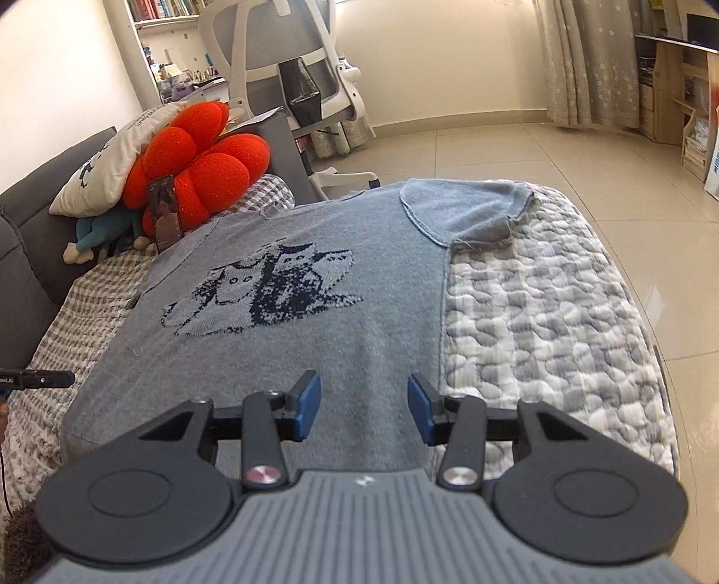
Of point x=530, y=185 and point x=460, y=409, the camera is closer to point x=460, y=409.
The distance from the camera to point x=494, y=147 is 157.8 centimeters.
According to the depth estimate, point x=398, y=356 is 24.7 centimeters from the camera.
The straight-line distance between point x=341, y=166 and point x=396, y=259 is 168.3 centimeters.
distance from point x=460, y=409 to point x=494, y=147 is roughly 184.9 centimeters
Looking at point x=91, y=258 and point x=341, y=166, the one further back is point x=341, y=166.
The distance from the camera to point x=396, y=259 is 33.8 centimeters.
